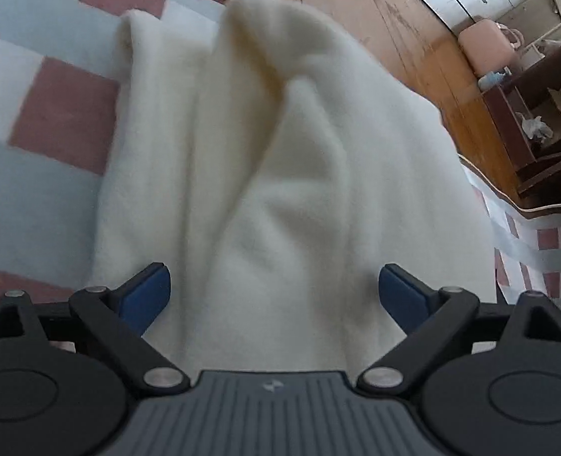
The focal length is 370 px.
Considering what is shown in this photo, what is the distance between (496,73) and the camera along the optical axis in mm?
1172

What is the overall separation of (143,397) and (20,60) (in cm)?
17.0

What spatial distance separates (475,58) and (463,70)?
1.046 feet

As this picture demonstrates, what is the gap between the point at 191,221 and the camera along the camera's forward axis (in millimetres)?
149

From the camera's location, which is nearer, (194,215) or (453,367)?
(453,367)

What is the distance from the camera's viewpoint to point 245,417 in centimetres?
5.6

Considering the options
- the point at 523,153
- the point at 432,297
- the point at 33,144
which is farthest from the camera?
the point at 523,153

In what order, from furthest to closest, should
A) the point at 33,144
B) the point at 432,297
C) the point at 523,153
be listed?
1. the point at 523,153
2. the point at 33,144
3. the point at 432,297

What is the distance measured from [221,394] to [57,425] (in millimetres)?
29

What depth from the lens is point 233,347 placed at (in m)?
0.12

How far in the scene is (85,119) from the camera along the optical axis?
6.16 inches

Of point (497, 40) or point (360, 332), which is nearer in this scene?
point (360, 332)

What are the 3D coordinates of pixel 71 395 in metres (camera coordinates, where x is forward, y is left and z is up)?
(0.054, 0.037, -0.031)

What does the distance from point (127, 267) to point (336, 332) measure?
0.267 ft

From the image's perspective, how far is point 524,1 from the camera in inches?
44.85

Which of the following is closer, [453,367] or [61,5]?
[453,367]

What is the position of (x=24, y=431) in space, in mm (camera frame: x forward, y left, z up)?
(45, 42, -35)

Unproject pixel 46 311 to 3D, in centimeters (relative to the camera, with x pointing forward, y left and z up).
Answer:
(7.9, 5.8, -2.2)

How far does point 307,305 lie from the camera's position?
13.7cm

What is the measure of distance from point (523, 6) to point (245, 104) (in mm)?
1717

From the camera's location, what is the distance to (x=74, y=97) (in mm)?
155

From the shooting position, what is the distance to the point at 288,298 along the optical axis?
13.5 centimetres

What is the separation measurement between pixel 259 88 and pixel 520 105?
1283mm
